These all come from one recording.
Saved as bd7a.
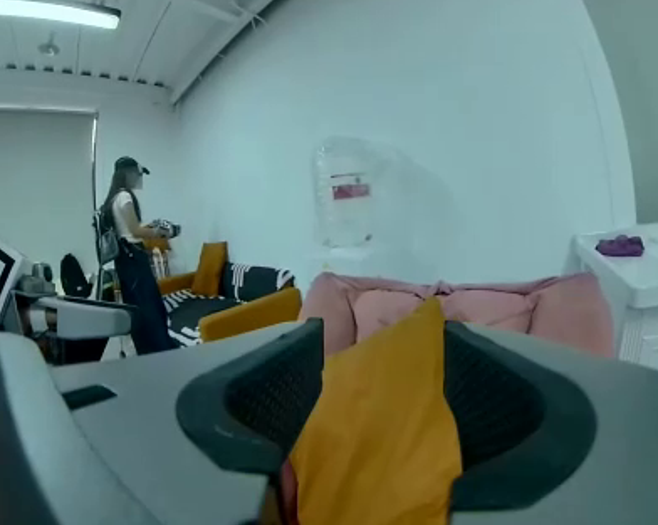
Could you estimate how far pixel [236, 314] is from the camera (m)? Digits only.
1.5
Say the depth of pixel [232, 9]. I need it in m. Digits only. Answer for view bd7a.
1.4
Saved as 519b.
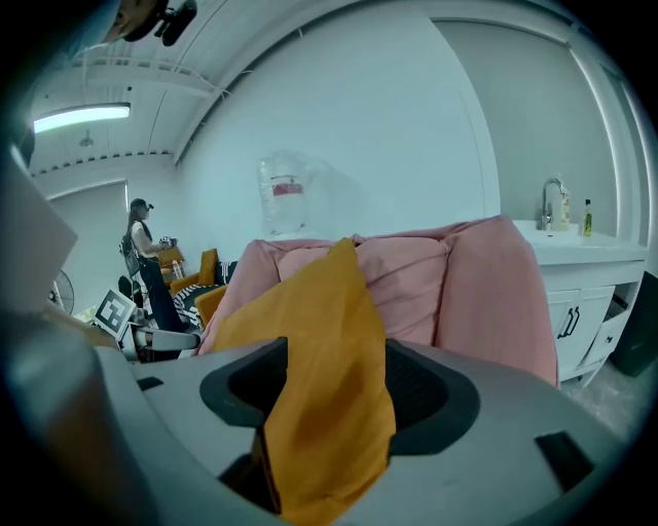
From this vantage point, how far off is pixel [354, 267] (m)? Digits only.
0.2
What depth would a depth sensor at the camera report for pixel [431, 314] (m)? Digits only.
0.2
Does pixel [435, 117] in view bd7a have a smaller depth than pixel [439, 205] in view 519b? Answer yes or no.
no
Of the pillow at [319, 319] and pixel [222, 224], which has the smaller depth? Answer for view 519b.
pillow at [319, 319]
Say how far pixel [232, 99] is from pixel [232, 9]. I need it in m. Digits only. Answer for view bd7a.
0.8
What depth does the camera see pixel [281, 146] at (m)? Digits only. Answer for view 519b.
1.0
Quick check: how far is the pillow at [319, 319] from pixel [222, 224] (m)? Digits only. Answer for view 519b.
2.1
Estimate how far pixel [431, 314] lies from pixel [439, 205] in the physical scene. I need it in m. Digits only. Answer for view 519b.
0.7
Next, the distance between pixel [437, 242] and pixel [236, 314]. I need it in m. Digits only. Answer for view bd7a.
1.2
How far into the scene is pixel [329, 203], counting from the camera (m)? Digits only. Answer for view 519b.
1.0
